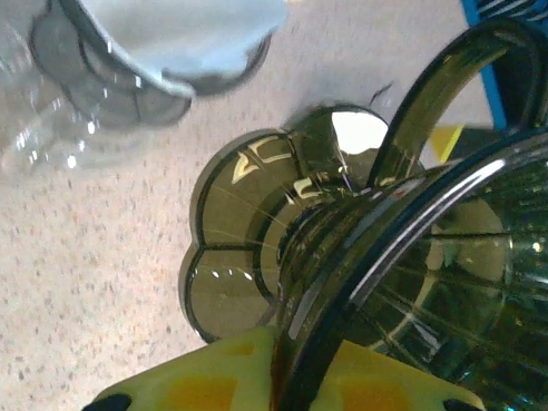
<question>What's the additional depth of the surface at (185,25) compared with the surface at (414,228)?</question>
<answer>167 millimeters</answer>
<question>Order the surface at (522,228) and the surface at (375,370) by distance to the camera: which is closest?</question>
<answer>the surface at (375,370)</answer>
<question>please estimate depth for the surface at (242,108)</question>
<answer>412 millimeters</answer>
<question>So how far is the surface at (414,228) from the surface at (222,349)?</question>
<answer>41 millimeters</answer>
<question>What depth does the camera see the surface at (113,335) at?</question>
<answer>315 millimeters</answer>
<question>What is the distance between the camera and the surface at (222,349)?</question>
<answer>79 millimeters</answer>
